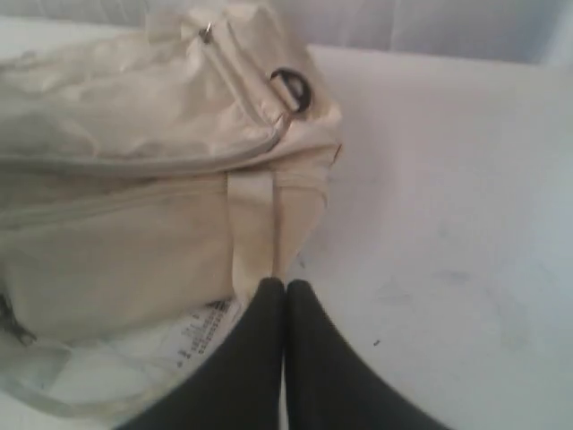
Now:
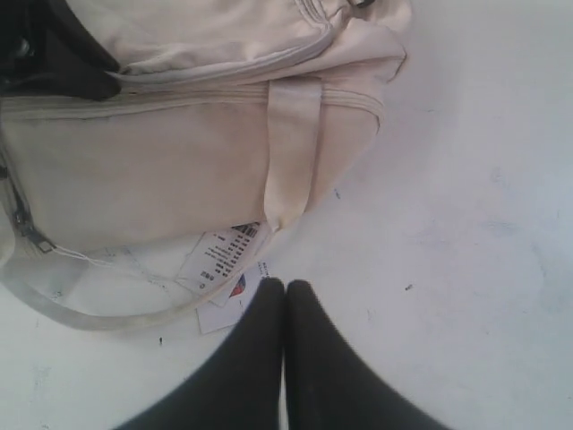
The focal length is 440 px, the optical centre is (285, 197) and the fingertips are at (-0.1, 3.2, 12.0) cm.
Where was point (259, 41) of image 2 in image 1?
[216, 141]
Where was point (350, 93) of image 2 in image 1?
[297, 176]
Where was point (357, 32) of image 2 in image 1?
[298, 131]
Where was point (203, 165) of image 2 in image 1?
[173, 248]
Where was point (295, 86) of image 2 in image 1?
[249, 175]
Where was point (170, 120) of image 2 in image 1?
[140, 210]
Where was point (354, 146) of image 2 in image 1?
[308, 220]
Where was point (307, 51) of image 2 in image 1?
[258, 148]
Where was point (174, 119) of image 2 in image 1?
[143, 209]
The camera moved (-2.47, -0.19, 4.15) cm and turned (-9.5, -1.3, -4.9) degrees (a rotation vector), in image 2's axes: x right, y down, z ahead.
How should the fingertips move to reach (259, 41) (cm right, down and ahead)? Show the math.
Match in image 1: (216, 141)
Lens distortion: small
Without the rotation = (216, 141) rotated by (9.5, 1.3, 4.9) degrees = (232, 59)
Shift in x = 232 - 259 = -27 px
Pixels from centre = 232 - 285 = -53 px
Depth = (focal length * move right - pixels from centre * move ahead) / shift = (440 * (-2.47) - (-53) * 4.15) / (-27) = (-1086.8 - (-219.95)) / (-27) = -866.85 / (-27) = 32.1 cm
Right of the camera = (x - centre x) * depth / focal length = (259 - 285) * 32.1 / 440 = -1.9 cm
Down from the camera = (y - centre y) * depth / focal length = (41 - 197) * 32.1 / 440 = -11.4 cm
From the fingertips = (right, down, depth) - fingertips = (-1.9, -11.4, 32.1) - (-0.1, 3.2, 12.0) = (-1.8, -14.6, 20.1) cm
Between the fingers? no
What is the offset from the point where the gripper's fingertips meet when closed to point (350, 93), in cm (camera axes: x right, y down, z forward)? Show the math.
Match in image 1: (297, 176)
Lens distortion: small
Without the rotation = (297, 176) rotated by (9.5, 1.3, 4.9) degrees = (312, 103)
Shift in x = 312 - 350 = -38 px
Pixels from centre = 312 - 285 = 27 px
Depth = (focal length * move right - pixels from centre * move ahead) / shift = (440 * (-2.47) - 27 * 4.15) / (-38) = (-1086.8 - 112.05) / (-38) = -1198.85 / (-38) = 31.5 cm
Right of the camera = (x - centre x) * depth / focal length = (350 - 285) * 31.5 / 440 = 4.7 cm
Down from the camera = (y - centre y) * depth / focal length = (93 - 197) * 31.5 / 440 = -7.4 cm
From the fingertips = (right, down, depth) - fingertips = (4.7, -7.4, 31.5) - (-0.1, 3.2, 12.0) = (4.8, -10.6, 19.5) cm
Between the fingers? no
